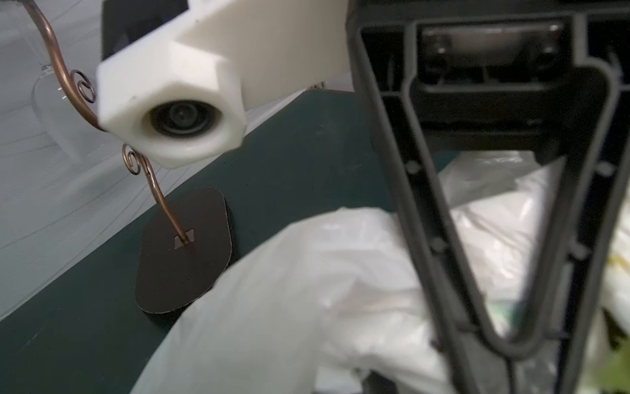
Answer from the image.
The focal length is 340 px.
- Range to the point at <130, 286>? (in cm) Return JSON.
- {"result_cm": 47.6}
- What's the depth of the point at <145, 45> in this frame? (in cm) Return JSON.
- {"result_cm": 9.0}
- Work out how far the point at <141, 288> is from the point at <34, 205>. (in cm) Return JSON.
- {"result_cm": 19.7}
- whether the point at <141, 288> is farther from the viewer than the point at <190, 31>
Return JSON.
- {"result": true}
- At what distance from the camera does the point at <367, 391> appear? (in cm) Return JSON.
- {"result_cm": 6.6}
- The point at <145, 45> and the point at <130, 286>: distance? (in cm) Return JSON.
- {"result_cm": 45.1}
